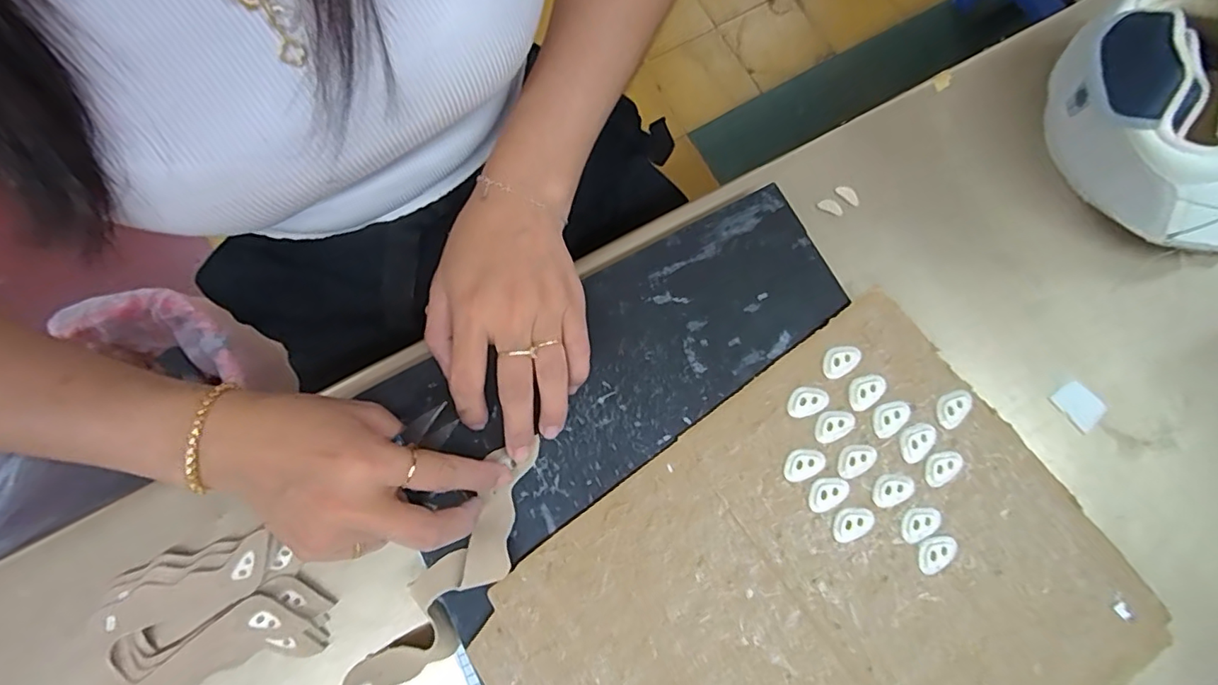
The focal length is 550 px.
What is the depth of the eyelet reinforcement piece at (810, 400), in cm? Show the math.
Endpoints: (787, 402), (829, 402)
Real span ≈ 2.5 cm
Span in the image = 829 - 787 = 42 px
Distance = focal length · real span / span in the image = 550 · 2.5 / 42 = 32.7 cm
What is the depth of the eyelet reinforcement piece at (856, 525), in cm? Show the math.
Endpoints: (832, 525), (874, 525)
Real span ≈ 2.4 cm
Span in the image = 874 - 832 = 42 px
Distance = focal length · real span / span in the image = 550 · 2.4 / 42 = 31.4 cm
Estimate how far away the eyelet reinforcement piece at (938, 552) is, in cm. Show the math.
Endpoints: (917, 553), (957, 553)
Real span ≈ 2.3 cm
Span in the image = 957 - 917 = 40 px
Distance = focal length · real span / span in the image = 550 · 2.3 / 40 = 31.6 cm
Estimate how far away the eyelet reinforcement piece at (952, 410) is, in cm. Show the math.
Endpoints: (954, 390), (954, 428)
Real span ≈ 2.3 cm
Span in the image = 428 - 390 = 38 px
Distance = focal length · real span / span in the image = 550 · 2.3 / 38 = 33.3 cm
